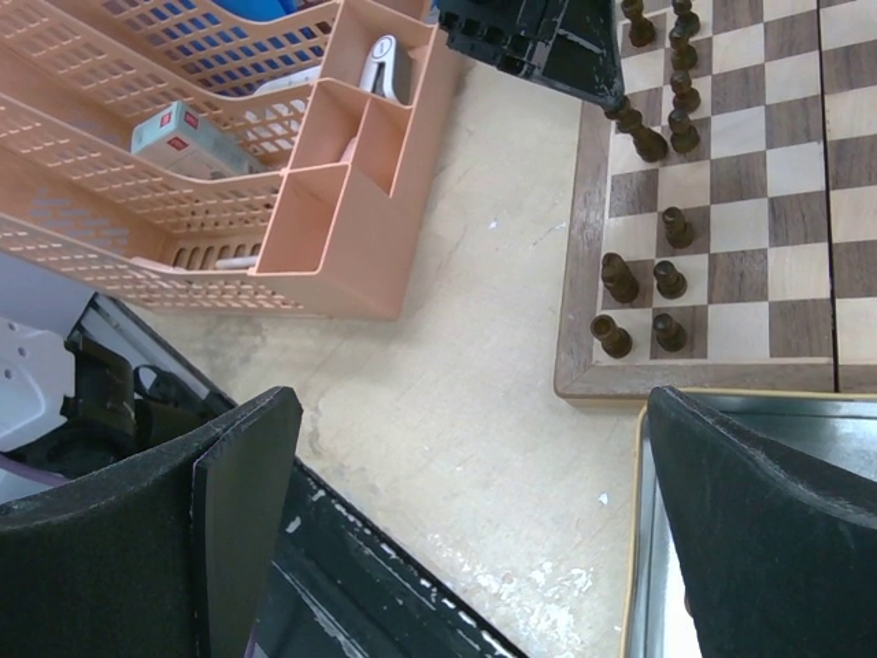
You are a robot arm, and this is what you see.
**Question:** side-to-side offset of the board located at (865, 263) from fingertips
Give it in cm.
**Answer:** About 19.2 centimeters to the right, I think.

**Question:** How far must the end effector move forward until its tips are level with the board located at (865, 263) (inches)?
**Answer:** 5.0 inches from the fingertips.

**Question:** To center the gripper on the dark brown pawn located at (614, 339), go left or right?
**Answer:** It's right for the dark brown pawn located at (614, 339).

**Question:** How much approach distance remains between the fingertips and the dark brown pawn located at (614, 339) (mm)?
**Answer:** Roughly 118 millimeters.

